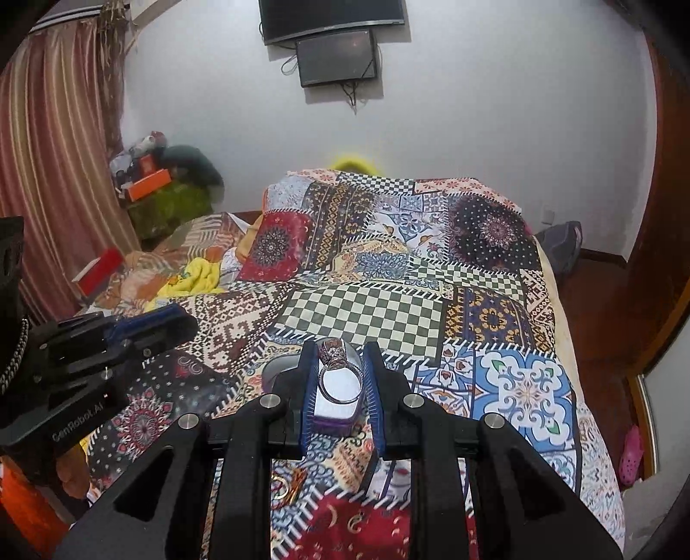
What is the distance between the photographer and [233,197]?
5.506 ft

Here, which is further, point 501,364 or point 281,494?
point 501,364

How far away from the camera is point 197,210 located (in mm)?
1574

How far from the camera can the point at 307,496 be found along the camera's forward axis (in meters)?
0.160

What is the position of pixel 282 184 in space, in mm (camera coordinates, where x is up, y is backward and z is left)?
(288, -716, 152)

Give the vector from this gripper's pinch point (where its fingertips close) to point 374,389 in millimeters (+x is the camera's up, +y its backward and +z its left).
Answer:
(0, 41, -13)

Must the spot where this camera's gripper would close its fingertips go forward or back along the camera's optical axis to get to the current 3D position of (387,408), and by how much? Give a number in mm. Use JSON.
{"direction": "back", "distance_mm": 52}

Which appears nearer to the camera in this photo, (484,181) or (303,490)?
(303,490)

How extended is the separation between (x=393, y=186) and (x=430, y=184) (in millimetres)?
116

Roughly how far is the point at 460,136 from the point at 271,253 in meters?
1.156

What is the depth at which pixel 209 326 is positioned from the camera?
35.8 centimetres

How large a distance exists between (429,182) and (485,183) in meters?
0.757

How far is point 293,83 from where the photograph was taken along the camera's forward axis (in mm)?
1125

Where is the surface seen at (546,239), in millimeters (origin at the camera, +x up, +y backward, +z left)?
(244, -1079, -1124)

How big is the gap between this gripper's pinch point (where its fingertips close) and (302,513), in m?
0.141

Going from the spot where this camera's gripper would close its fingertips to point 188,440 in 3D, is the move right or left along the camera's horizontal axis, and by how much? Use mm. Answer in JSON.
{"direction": "left", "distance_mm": 43}

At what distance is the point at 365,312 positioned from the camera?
342 mm

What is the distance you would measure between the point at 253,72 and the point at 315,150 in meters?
0.626

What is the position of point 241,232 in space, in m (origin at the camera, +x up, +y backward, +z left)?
(0.214, -1.026, 0.383)

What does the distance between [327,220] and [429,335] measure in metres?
0.436

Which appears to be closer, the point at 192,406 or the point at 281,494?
the point at 281,494

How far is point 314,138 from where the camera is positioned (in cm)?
132.2

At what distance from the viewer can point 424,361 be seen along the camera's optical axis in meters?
0.278

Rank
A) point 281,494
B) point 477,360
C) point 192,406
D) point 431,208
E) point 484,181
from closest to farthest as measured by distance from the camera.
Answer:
point 281,494 → point 192,406 → point 477,360 → point 431,208 → point 484,181

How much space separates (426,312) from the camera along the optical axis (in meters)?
0.332

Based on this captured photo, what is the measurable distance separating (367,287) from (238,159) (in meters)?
1.529

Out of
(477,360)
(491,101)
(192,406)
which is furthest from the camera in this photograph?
(491,101)
